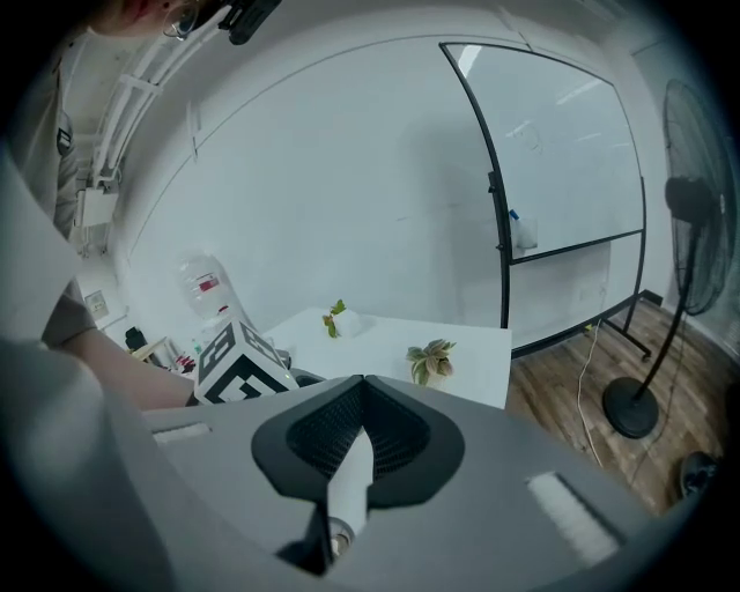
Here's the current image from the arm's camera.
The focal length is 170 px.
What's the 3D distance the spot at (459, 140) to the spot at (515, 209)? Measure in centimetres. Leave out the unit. 47.6
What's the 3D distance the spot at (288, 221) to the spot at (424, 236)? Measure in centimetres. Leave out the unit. 72.6
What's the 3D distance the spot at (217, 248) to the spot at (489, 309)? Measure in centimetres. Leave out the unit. 181.5
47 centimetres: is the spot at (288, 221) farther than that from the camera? yes
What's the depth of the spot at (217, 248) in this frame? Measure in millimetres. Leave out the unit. 1004
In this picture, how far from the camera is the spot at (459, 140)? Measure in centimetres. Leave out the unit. 61.5
